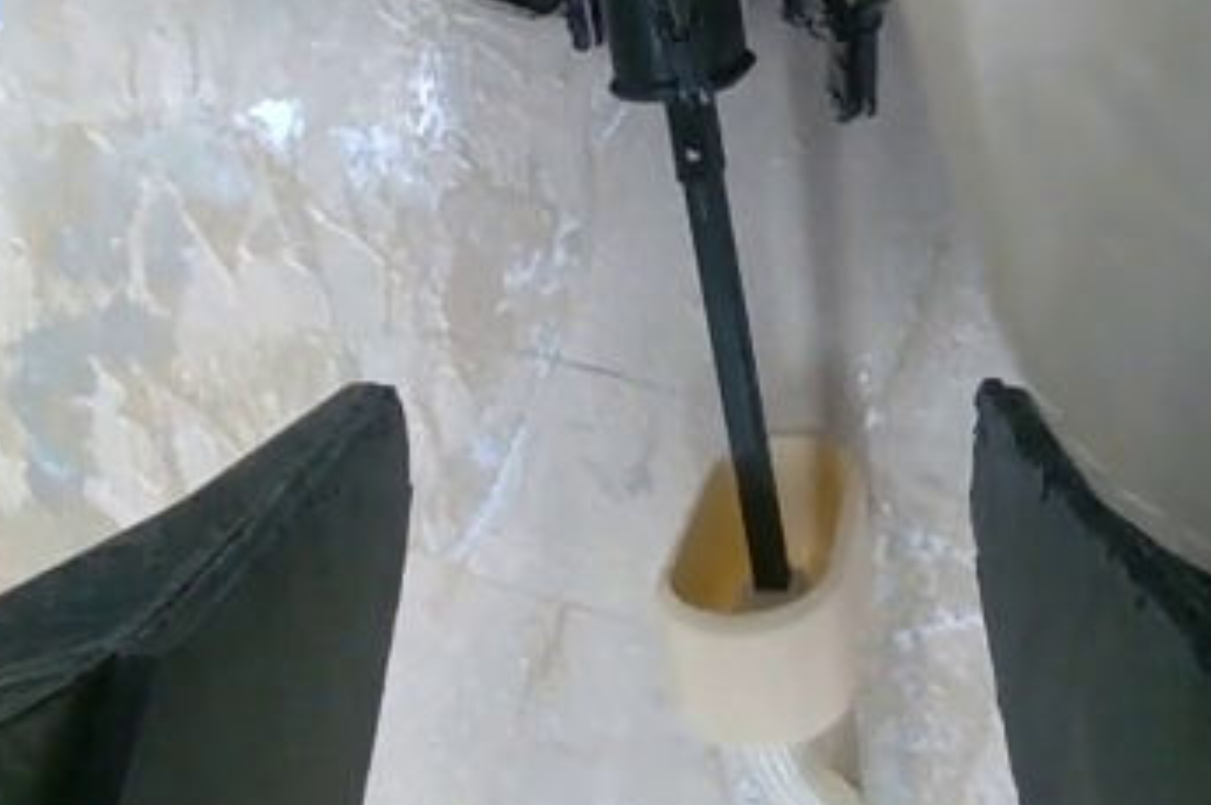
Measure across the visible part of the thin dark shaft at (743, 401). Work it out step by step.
True span ≈ 7.6 cm
Opposite edges: (689, 100), (778, 589)
Span in the image = √((778 − 689)² + (589 − 100)²) = 497 px
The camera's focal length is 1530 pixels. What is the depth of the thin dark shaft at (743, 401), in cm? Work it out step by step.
Distance from the camera = focal length × true span ÷ span in the image = 1530 × 7.6 ÷ 497 = 23.4 cm
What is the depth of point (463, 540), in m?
0.274
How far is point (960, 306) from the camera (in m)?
0.250
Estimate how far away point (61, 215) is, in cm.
26.8
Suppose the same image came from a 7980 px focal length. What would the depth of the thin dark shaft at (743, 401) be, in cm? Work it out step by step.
Distance from the camera = focal length × true span ÷ span in the image = 7980 × 7.6 ÷ 497 = 122.0 cm
